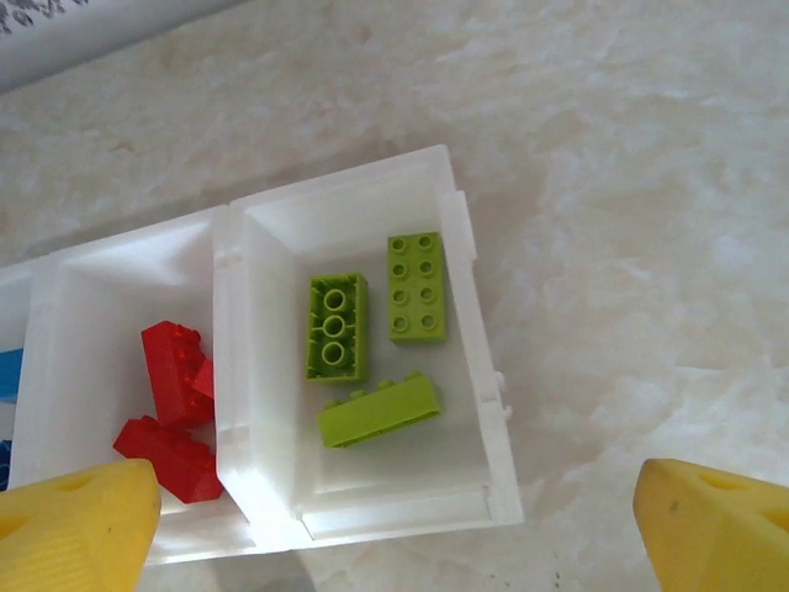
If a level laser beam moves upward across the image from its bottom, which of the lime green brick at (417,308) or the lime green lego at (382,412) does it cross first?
the lime green lego

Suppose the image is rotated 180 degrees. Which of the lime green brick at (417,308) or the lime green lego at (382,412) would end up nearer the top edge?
the lime green lego

